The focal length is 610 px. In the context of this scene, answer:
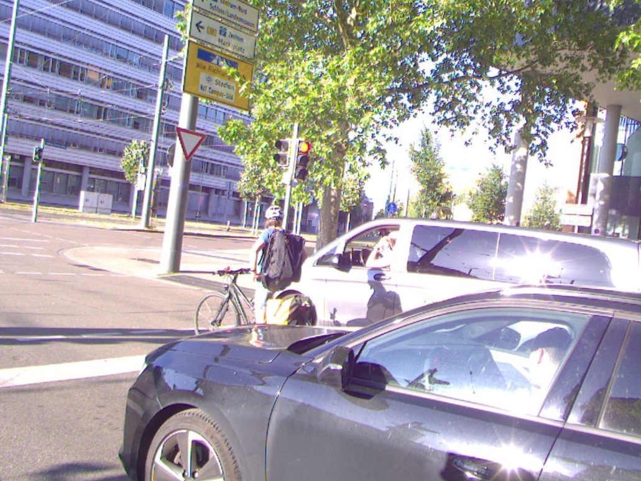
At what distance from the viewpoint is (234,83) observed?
51.3 feet

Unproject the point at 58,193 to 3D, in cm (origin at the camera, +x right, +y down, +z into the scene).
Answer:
(-2671, -461, 6567)

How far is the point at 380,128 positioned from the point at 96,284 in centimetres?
785

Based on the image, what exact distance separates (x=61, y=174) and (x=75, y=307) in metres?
61.1

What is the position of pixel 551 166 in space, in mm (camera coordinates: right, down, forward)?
(8208, -2542, 21179)

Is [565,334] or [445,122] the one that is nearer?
[565,334]

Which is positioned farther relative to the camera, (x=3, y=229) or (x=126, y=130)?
(x=126, y=130)

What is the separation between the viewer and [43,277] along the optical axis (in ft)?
40.0

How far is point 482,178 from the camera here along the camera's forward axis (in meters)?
44.2

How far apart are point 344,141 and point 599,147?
90.2ft

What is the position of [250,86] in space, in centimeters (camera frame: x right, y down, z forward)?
(-177, -381, 1600)

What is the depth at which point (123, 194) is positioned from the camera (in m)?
71.7

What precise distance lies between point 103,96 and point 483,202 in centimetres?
4312

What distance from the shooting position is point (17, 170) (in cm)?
6233

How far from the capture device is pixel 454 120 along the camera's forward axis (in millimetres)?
17931

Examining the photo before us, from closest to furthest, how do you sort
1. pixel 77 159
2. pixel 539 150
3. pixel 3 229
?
1. pixel 539 150
2. pixel 3 229
3. pixel 77 159

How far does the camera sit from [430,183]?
122 feet

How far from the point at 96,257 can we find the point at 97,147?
5345 cm

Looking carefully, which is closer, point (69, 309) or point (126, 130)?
point (69, 309)

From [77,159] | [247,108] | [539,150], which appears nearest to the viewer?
[247,108]

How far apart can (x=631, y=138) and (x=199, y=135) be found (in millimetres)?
33144

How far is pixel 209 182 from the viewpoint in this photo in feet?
262

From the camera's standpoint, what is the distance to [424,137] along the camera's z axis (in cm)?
3781
